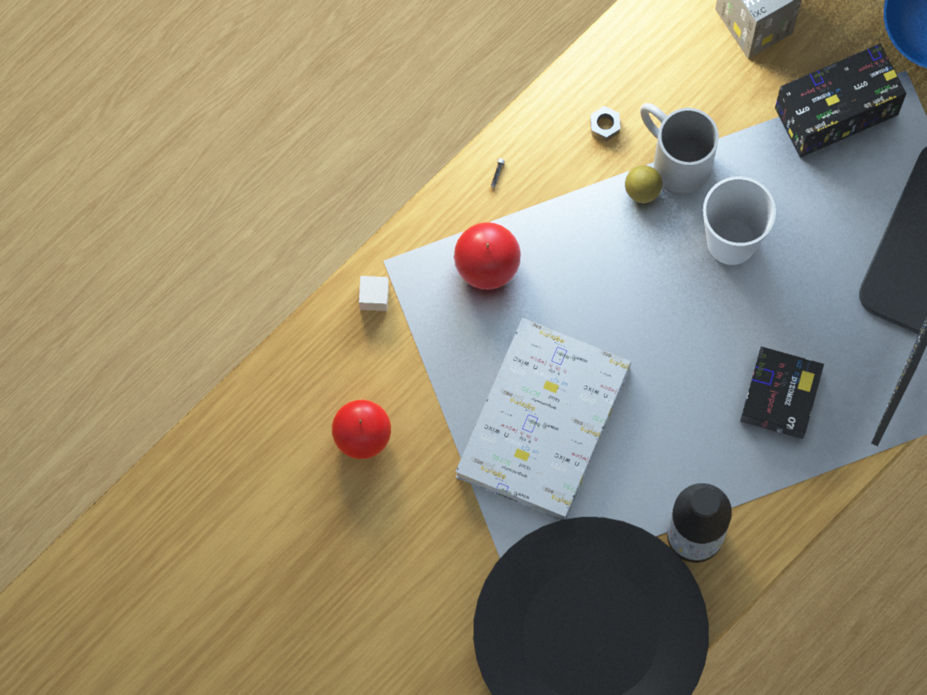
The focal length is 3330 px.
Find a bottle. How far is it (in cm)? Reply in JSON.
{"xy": [699, 522], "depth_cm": 352.8}
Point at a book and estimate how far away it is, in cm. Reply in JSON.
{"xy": [543, 419], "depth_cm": 367.5}
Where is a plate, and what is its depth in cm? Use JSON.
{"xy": [590, 614], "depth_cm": 364.0}
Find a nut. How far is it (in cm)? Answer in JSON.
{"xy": [608, 115], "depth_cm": 378.7}
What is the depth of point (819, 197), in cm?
377.2
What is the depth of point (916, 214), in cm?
375.6
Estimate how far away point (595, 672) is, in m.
3.623
